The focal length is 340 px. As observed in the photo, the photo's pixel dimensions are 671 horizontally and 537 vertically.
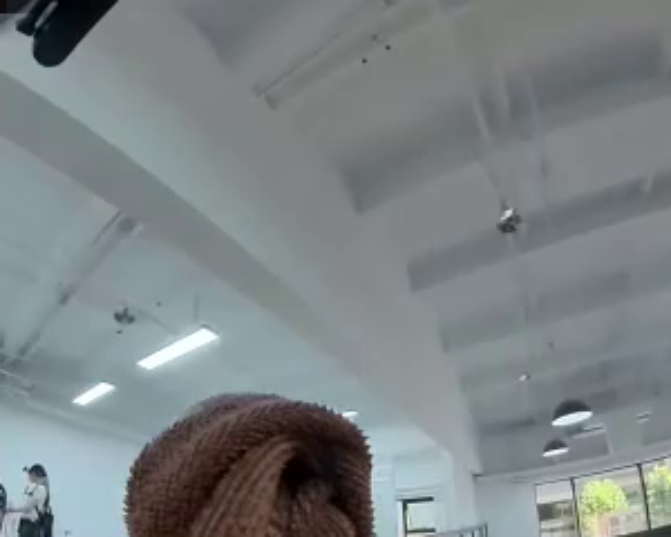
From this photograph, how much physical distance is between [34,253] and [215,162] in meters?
3.079

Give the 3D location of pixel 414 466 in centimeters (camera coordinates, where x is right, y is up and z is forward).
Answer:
(174.9, -380.0, 602.7)

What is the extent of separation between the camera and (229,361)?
17.635ft

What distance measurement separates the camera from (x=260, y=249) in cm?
155.9

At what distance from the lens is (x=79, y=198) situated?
269.1 centimetres

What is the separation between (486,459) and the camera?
6696 mm

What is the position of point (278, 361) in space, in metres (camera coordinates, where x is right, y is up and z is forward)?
(-0.940, -1.536, 5.518)

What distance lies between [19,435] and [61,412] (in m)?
0.955

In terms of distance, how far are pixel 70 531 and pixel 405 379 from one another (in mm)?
6850

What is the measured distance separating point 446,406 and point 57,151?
4818 millimetres

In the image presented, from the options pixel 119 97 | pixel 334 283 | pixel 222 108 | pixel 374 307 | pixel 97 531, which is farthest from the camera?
pixel 97 531

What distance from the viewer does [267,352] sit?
5.293 m

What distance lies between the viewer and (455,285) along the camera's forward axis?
4.355m

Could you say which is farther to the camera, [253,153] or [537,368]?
[537,368]

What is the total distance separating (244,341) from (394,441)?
12.549 feet

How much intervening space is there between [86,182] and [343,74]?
5.929 feet

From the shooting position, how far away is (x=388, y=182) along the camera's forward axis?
3184 mm

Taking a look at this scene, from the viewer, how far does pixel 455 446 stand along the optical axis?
460.3 centimetres

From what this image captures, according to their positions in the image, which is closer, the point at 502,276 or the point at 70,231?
the point at 70,231

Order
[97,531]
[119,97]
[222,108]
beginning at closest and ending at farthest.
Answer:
[119,97] → [222,108] → [97,531]

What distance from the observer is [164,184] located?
1166 millimetres

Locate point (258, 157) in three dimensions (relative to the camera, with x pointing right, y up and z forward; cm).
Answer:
(-41.0, 63.3, 193.4)

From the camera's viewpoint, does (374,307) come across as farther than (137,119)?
Yes
